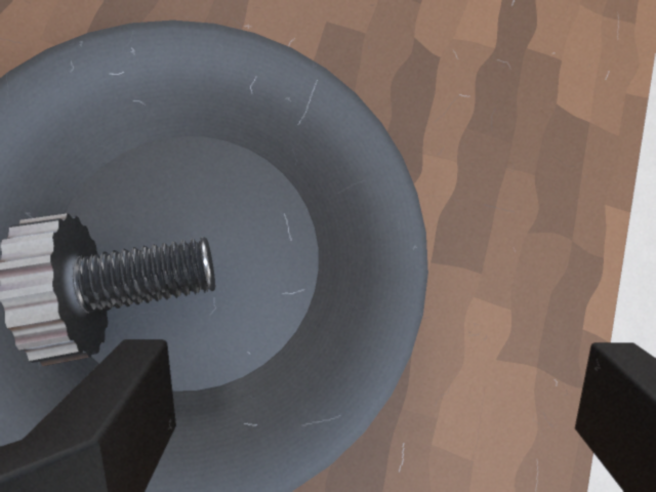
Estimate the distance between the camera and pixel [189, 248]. It's roughly 12.3 cm from the lens.
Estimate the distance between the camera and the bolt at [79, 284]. It's roughly 11.6 cm from the lens.
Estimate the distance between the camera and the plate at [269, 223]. It's roughly 15.3 cm from the lens.
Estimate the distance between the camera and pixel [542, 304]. It's roughly 16.6 cm from the lens.
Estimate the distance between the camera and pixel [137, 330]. It's roughly 14.2 cm from the lens.
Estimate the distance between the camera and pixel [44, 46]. It's roughly 15.8 cm from the lens.
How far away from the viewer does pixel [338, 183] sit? About 15.3 cm.
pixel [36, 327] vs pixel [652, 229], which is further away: Probably pixel [652, 229].
